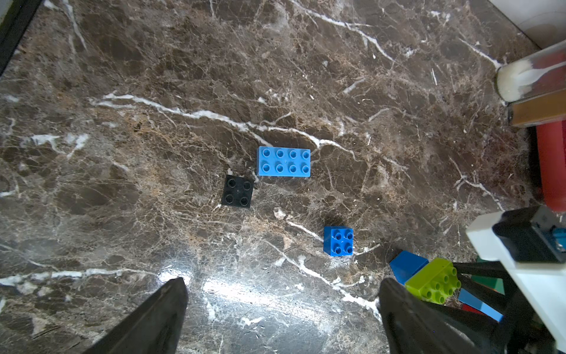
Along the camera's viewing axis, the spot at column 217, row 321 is 22.9 centimetres out.
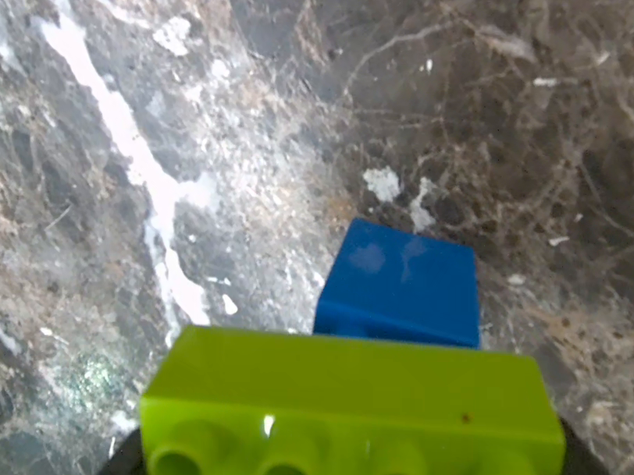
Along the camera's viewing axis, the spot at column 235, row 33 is 12.5 centimetres out.
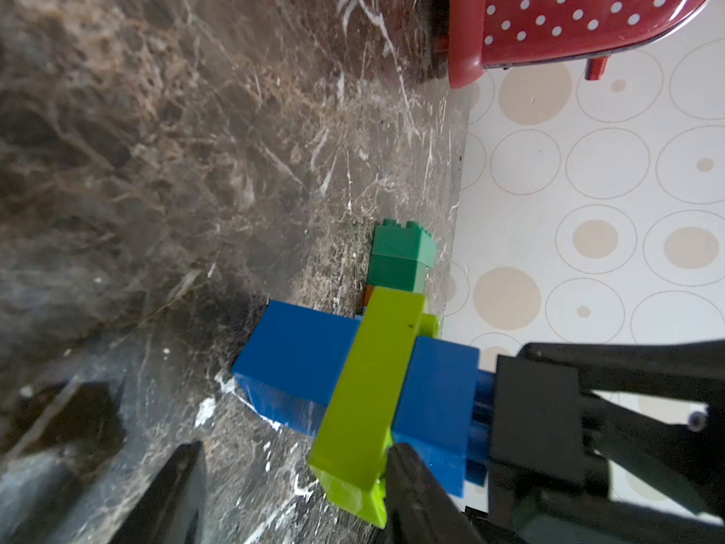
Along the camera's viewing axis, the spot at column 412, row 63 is 29.6 centimetres out.
